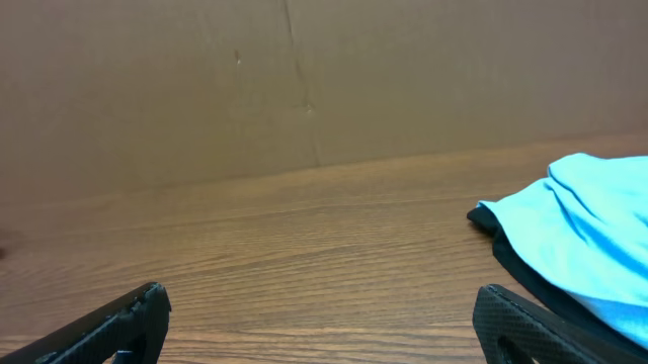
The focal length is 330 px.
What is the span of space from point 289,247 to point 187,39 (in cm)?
40.2

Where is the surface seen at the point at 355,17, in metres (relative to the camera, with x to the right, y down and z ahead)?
(0.056, -0.263, 0.526)

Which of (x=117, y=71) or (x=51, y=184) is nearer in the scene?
(x=117, y=71)

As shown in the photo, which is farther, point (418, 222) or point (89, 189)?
point (89, 189)

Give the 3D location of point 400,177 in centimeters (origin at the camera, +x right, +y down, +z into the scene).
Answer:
(13.4, -0.6, 55.5)

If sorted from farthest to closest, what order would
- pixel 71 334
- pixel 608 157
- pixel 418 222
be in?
pixel 608 157
pixel 418 222
pixel 71 334

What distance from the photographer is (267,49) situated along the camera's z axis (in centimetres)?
56.0

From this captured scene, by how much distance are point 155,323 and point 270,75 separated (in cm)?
54.3

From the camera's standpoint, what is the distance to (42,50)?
0.593 metres

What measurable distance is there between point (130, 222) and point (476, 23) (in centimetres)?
67.6

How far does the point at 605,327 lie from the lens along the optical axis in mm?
253

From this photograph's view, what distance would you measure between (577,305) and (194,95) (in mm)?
621

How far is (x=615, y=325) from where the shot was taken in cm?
24.6

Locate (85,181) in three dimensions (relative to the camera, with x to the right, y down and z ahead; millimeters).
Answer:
(-523, 2, 723)

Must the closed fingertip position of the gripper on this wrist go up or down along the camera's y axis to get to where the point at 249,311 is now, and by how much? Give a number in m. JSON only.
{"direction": "down", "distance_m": 0.104}

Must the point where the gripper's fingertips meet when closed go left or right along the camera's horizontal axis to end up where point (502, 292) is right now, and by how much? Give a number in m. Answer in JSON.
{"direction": "right", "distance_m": 0.047}

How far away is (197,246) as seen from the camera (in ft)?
1.575

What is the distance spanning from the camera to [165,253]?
476 mm

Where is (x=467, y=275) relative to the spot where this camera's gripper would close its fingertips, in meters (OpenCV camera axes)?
(0.150, 0.063, 0.240)

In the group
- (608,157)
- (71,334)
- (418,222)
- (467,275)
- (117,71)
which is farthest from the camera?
(117,71)

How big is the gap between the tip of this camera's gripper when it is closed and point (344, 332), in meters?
0.233

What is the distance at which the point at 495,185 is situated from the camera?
47.7 cm

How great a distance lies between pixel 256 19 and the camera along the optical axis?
540 millimetres

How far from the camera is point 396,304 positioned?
1.045ft

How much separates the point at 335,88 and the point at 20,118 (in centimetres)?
64.4

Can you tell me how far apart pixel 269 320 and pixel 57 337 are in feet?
0.954

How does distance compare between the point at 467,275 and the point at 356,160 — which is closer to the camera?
the point at 467,275
